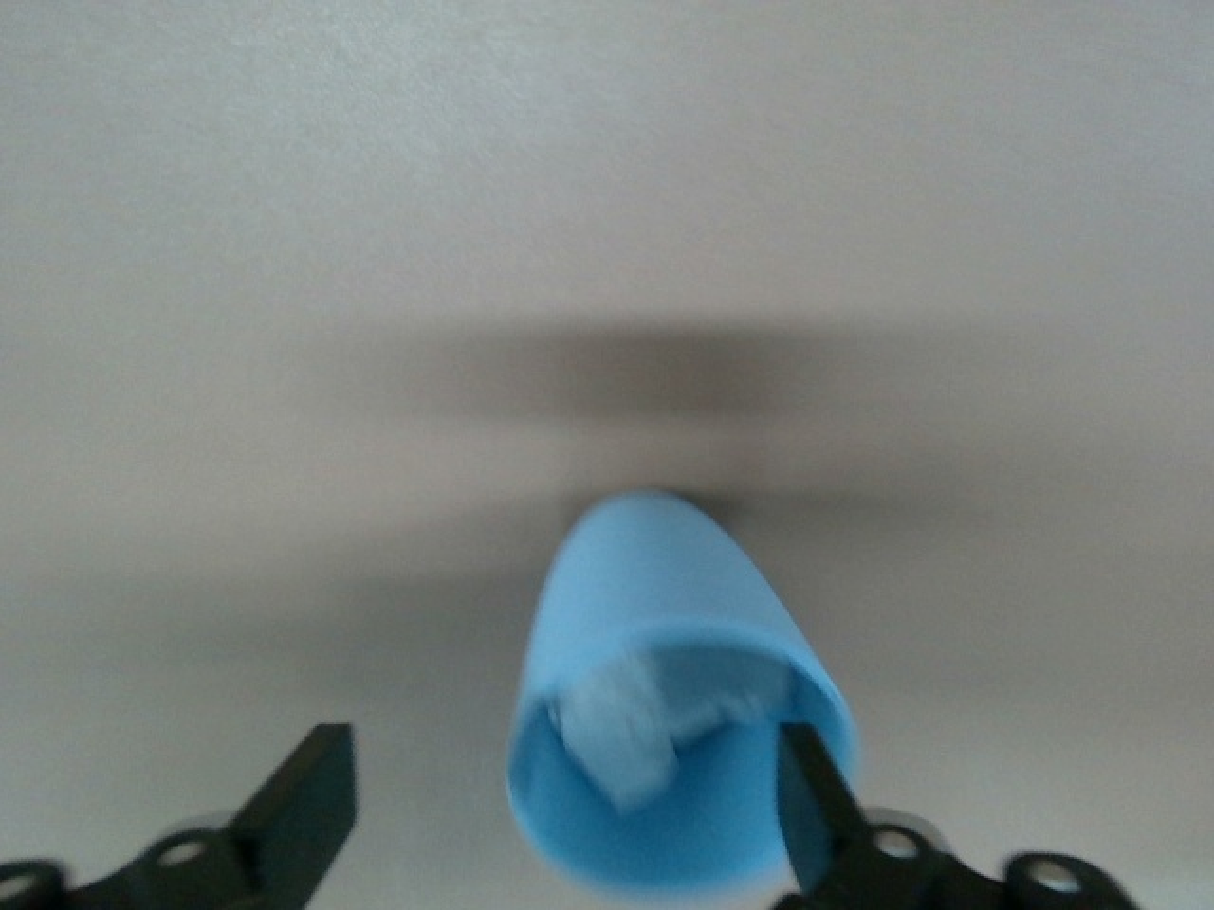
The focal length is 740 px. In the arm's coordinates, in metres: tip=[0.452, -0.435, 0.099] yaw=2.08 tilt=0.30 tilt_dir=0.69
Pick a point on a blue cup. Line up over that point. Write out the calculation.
Blue cup: pixel (668, 664)
Where the gripper would land: (566, 579)
Error right in the image ≈ 0.027 m
Error up in the image ≈ -0.003 m
Image right, in the arm's axes = (cos(yaw), sin(yaw)) = (cos(2.08), sin(2.08)) = (-0.487, 0.873)
Image up, in the arm's axes = (-sin(yaw), cos(yaw)) = (-0.873, -0.487)
Move = error right × image right + error up × image up = 0.027 × (-0.487, 0.873) + (-0.003) × (-0.873, -0.487) = (-0.011, 0.025) m
Goal = tip + move = (0.452, -0.435) + (-0.011, 0.025) = (0.441, -0.410) m
Length of the move = √((-0.011)² + 0.025²) = 0.027 m
Lined up before the move (within 0.02 m)? 0.027 ≥ 0.02, so no
